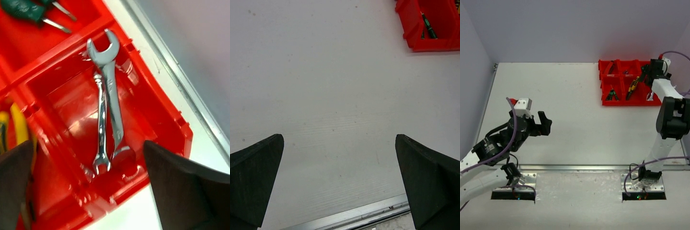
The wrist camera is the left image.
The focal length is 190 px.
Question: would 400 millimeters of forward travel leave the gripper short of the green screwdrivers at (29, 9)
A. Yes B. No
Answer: B. No

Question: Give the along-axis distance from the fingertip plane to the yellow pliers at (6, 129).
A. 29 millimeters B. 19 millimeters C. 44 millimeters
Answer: C. 44 millimeters

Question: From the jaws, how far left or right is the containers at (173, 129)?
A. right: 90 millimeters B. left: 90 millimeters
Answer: A. right: 90 millimeters

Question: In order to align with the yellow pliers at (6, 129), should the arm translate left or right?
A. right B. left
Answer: B. left

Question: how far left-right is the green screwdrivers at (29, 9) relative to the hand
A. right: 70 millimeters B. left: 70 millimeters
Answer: B. left: 70 millimeters

